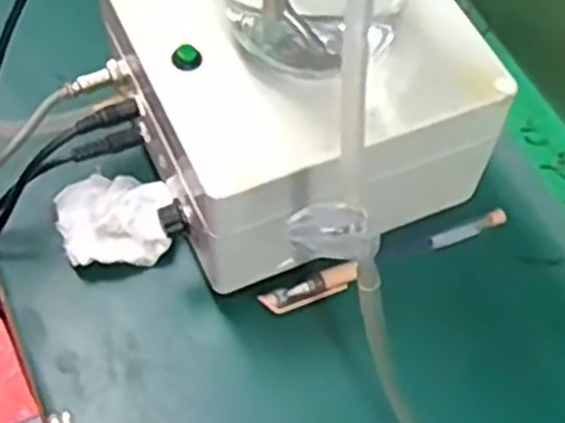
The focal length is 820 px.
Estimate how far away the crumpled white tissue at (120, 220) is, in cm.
45.8
